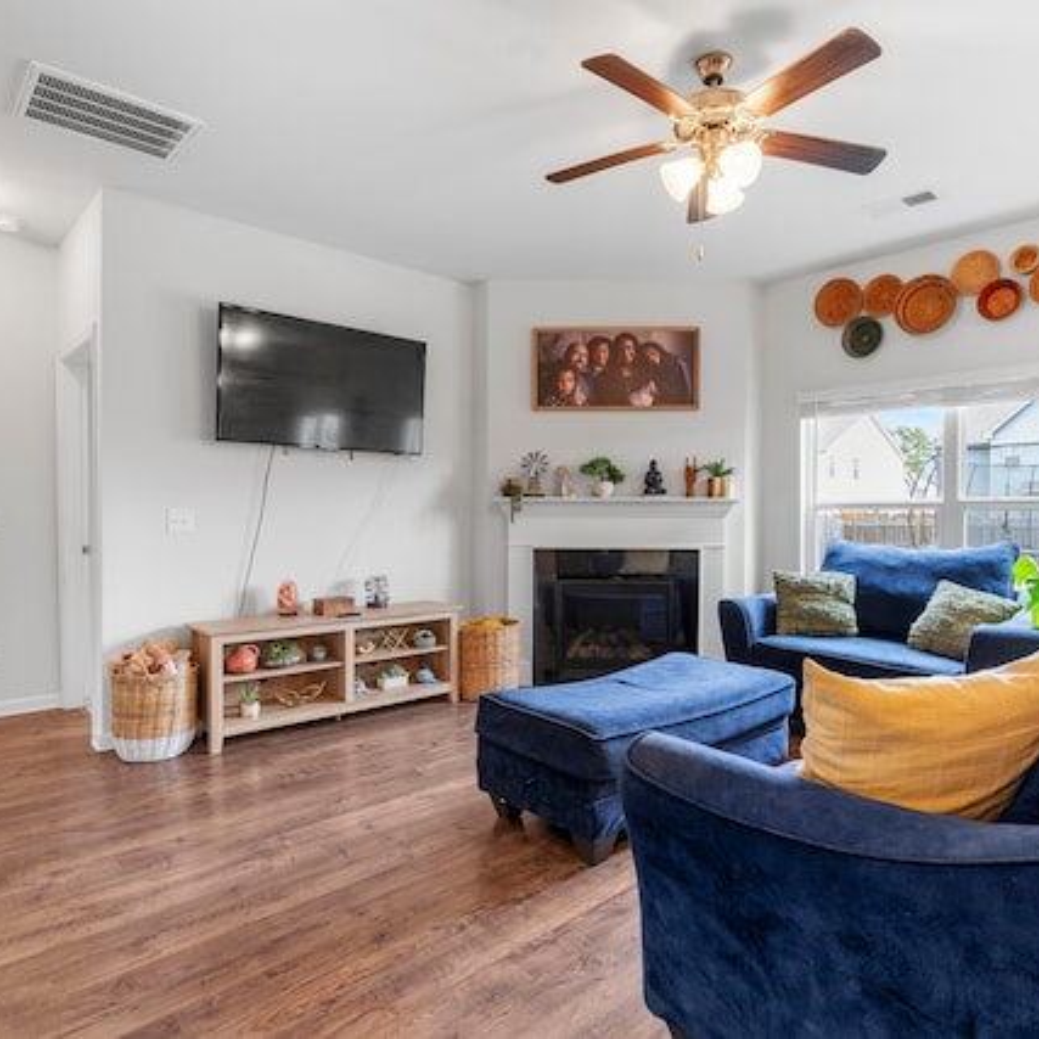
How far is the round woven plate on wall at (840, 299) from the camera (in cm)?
431.6
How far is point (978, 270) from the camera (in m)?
3.79
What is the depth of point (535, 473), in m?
4.50
